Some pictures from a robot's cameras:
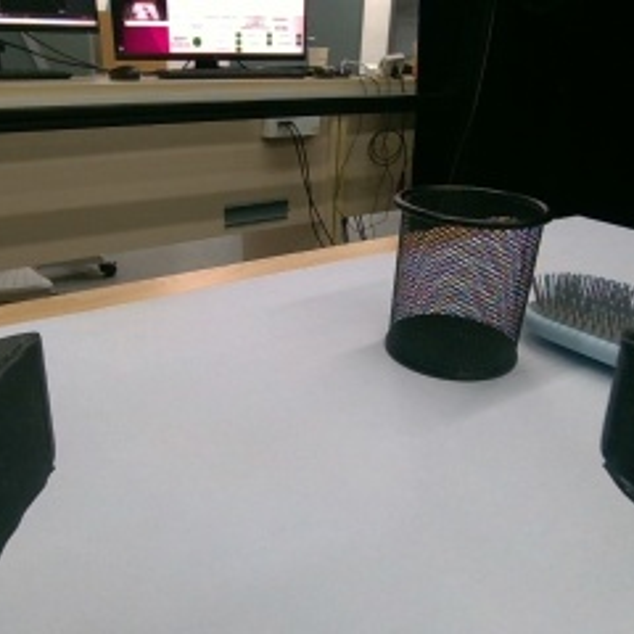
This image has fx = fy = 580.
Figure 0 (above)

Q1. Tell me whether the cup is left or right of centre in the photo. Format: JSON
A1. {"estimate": "right"}

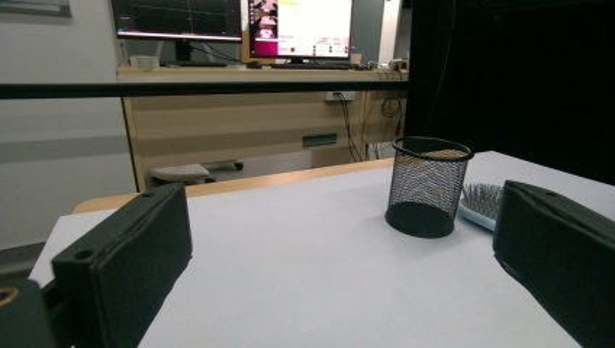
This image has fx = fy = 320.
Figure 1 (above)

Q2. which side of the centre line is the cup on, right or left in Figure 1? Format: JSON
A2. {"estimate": "right"}

